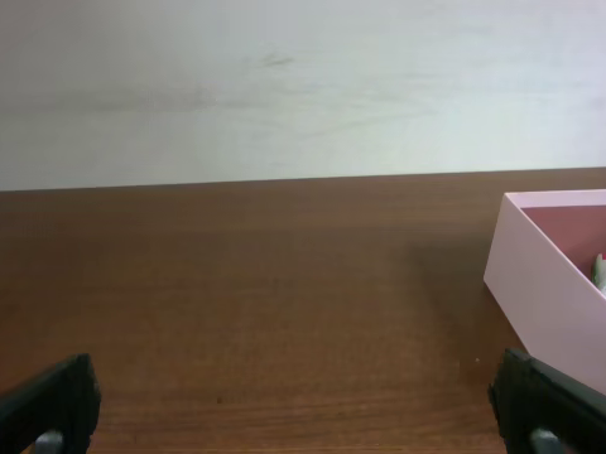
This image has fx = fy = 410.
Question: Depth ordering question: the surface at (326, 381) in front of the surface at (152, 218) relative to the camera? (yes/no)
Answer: yes

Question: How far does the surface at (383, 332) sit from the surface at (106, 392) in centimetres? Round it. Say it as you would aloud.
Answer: twenty-two centimetres

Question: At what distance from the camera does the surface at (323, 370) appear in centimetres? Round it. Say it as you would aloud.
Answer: thirty-one centimetres

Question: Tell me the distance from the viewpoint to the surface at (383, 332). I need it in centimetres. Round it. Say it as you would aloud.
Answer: thirty-four centimetres

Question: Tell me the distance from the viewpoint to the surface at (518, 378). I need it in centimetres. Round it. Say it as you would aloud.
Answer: nine centimetres

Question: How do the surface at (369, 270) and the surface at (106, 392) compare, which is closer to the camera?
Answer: the surface at (106, 392)

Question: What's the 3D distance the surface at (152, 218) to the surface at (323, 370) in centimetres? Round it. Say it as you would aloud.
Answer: thirty-three centimetres

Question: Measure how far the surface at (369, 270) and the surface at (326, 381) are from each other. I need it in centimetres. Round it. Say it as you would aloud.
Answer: fourteen centimetres

